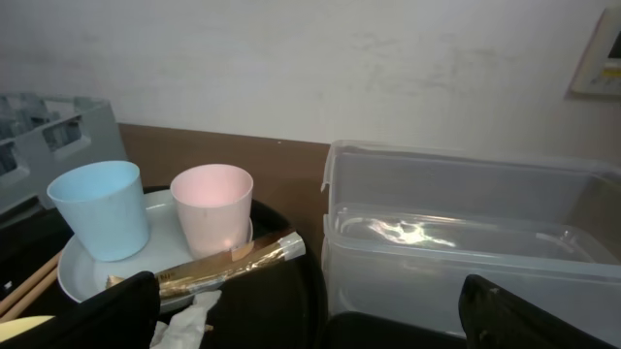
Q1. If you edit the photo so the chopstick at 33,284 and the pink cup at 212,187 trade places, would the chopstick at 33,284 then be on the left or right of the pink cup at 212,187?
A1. Right.

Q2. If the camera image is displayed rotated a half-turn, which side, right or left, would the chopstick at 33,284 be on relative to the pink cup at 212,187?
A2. Right.

